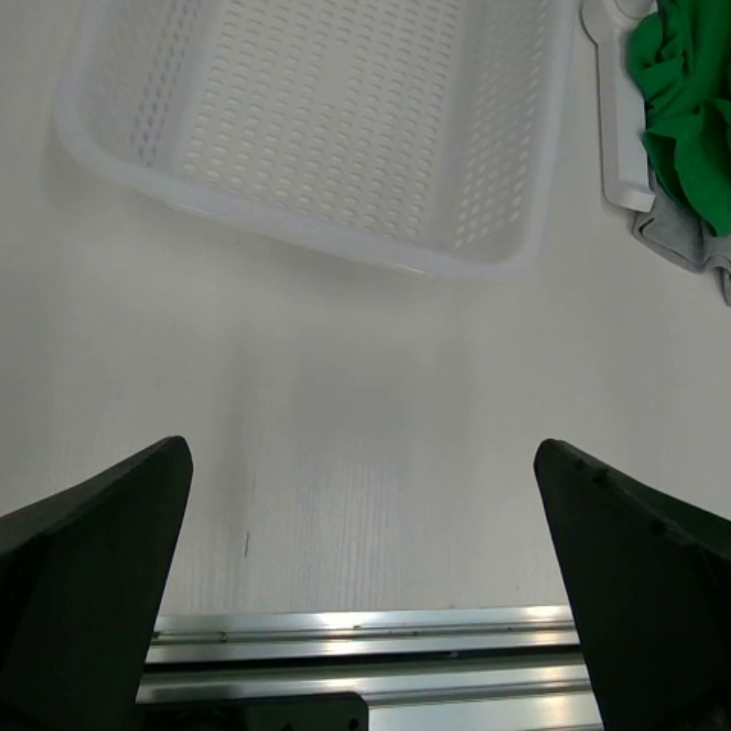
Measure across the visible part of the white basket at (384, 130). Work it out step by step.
Actual size ≈ 26.9 cm
Edge pixels: (61, 137), (556, 137)
Apparent size = 556 - 61 = 495 px
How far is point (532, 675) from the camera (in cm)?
40.1
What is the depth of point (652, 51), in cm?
48.0
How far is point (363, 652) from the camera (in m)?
0.374
